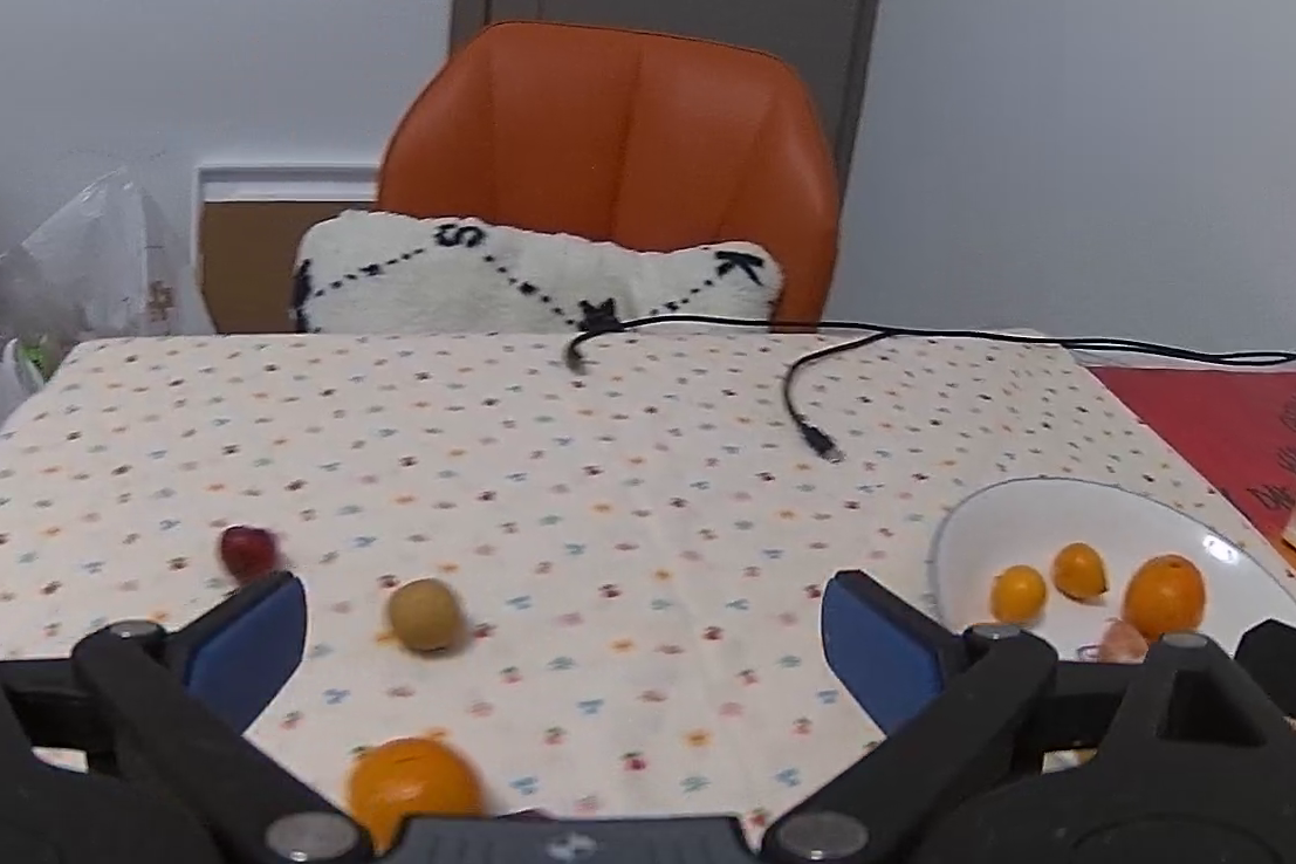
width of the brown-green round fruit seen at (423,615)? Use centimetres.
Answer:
Approx. 2.7 cm
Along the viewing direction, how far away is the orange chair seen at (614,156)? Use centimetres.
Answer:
Approx. 91.1 cm
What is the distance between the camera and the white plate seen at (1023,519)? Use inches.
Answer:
Approx. 14.1 in
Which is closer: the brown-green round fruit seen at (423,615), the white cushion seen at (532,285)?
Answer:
The brown-green round fruit
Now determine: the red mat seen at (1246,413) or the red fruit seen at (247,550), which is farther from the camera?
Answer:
The red mat
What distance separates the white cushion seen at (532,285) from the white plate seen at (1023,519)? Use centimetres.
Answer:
Approx. 54.2 cm
